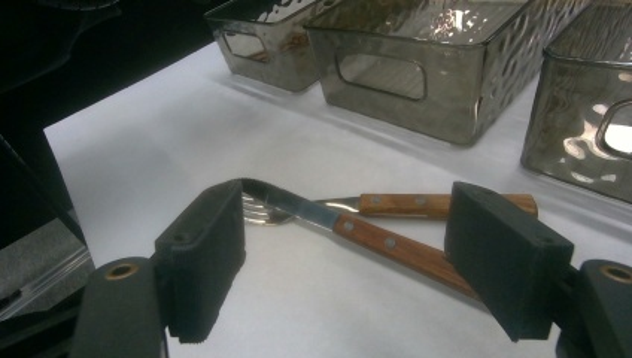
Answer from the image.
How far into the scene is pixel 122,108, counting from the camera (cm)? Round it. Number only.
44

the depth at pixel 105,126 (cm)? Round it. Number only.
41

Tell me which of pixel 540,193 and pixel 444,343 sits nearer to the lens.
pixel 444,343

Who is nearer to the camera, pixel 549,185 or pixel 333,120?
pixel 549,185

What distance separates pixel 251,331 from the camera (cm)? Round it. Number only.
17

